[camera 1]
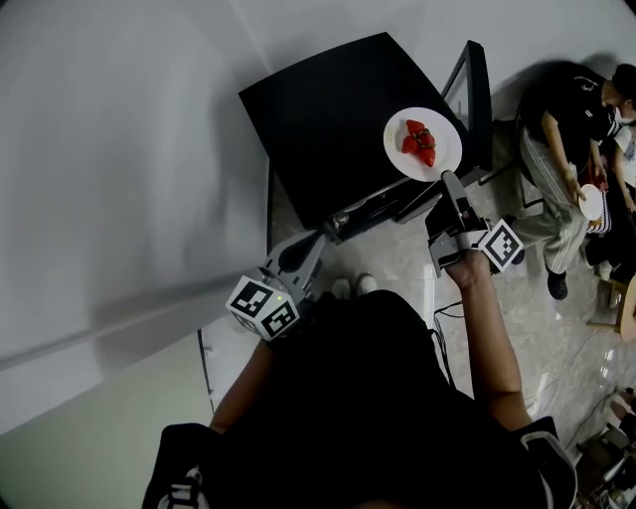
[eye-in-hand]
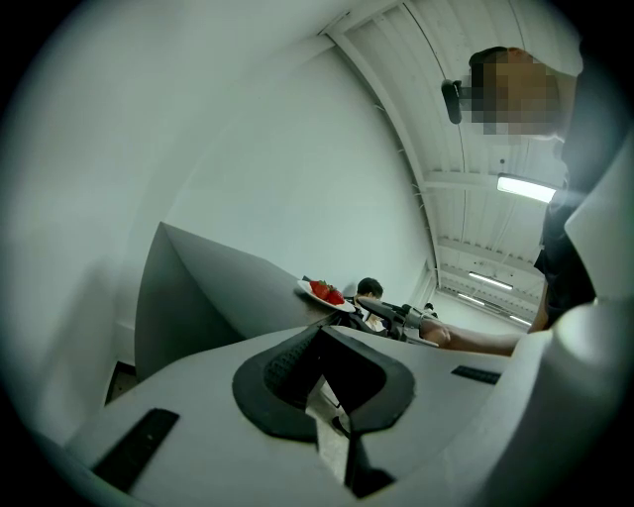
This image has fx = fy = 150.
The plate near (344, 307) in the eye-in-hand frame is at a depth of 31.1 centimetres.
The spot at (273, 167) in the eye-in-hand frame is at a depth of 75.6 centimetres.
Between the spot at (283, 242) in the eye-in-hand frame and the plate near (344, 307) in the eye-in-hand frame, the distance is 69.2 centimetres.
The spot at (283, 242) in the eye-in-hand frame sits 92.1 centimetres from the camera.
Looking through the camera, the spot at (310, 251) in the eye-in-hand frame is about 106.3 centimetres away.
